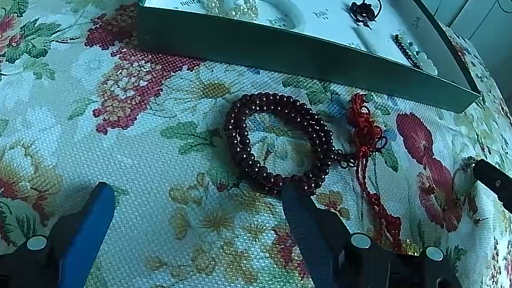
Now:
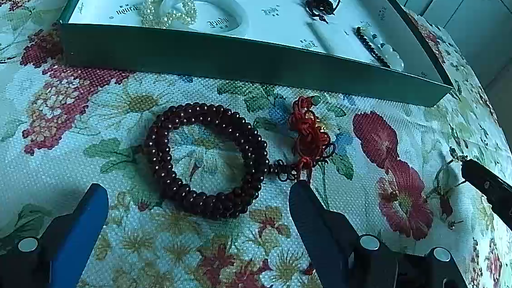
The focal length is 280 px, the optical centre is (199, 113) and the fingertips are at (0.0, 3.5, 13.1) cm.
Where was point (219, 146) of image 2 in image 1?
[288, 134]
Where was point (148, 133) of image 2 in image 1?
[226, 118]
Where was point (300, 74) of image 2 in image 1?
[352, 73]
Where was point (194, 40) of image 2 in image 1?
[266, 33]
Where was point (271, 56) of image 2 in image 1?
[330, 54]
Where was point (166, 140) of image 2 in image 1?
[244, 125]
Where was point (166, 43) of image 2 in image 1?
[242, 36]
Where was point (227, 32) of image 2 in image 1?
[291, 29]
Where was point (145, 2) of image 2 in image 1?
out of view
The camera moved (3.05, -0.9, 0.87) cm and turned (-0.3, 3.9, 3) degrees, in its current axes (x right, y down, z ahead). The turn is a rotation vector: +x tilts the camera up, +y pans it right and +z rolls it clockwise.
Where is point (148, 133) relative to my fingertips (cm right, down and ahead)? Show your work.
Same point in image 1: (226, 118)
Lens distortion: small
Without the rotation = (226, 118) rotated by (0.3, -3.9, -3) degrees = (207, 116)
Disparity in x = 207 - 148 = 59 px
Pixels from centre = 207 - 199 = 8 px
Depth = (focal length * move right - pixels from centre * move ahead) / disparity = (280 * 3.05 - 8 * 0.87) / 59 = (854 - 6.96) / 59 = 847.04 / 59 = 14.4 cm
Right of the camera = (x - centre x) * depth / focal length = (148 - 199) * 14.4 / 280 = -2.6 cm
Down from the camera = (y - centre y) * depth / focal length = (133 - 113) * 14.4 / 280 = 1.0 cm
Offset = (right, down, depth) - fingertips = (-2.6, 1.0, 14.4) - (0.0, 3.5, 13.1) = (-2.6, -2.5, 1.3) cm
Is that point where the fingertips would close? no
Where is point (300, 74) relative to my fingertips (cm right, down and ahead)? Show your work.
Same point in image 1: (352, 73)
Lens distortion: too large to triangulate
Depth ~ 17.3 cm
Right of the camera ~ 6.6 cm
Down from the camera ~ -2.6 cm
Offset = (right, down, depth) - fingertips = (6.6, -2.6, 17.3) - (0.0, 3.5, 13.1) = (6.6, -6.1, 4.2) cm
Is that point where the fingertips would close? no
